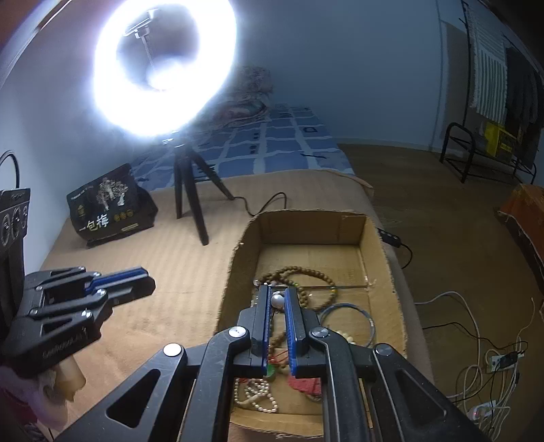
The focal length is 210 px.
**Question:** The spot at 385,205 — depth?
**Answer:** around 35 inches

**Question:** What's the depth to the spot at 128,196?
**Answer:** around 14 inches

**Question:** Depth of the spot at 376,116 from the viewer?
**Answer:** around 51 inches

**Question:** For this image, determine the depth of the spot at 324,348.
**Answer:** around 3 inches

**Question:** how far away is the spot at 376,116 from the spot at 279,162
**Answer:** around 51 inches

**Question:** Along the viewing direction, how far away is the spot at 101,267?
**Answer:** around 13 inches

